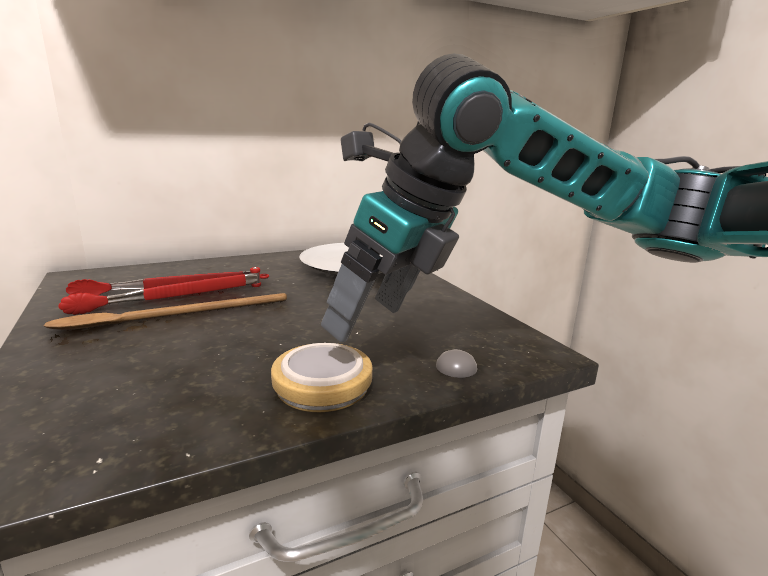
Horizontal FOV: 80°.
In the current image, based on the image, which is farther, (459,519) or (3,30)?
(3,30)

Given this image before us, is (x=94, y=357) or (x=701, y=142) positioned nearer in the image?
(x=94, y=357)

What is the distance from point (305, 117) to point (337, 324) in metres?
0.604

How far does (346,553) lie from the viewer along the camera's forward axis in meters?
0.484

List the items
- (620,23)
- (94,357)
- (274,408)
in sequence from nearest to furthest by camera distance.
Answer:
(274,408), (94,357), (620,23)

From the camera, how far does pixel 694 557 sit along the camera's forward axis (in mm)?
1181

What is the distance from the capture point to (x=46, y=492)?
327mm

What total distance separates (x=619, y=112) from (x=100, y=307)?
1.268 metres

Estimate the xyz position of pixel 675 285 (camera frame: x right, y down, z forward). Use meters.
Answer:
(0.721, -0.006, 1.140)

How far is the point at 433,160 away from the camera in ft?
1.139

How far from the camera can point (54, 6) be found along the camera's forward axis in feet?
2.232

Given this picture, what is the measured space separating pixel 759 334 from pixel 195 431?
1136mm

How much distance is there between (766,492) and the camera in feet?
3.328

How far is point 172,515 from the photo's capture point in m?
0.379

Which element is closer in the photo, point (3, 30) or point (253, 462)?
point (253, 462)

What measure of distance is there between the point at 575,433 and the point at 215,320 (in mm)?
1290

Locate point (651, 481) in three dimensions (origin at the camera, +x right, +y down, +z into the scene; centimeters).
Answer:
(73.4, 53.1, 126.6)

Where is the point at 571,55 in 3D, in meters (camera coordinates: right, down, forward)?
(0.454, -0.563, 1.116)

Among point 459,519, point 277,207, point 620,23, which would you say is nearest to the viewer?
point 459,519

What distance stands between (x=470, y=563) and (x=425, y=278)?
1.416ft

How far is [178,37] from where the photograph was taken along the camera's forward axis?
75.9cm

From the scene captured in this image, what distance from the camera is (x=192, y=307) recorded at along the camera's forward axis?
0.629m

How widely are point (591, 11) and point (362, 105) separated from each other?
0.561m
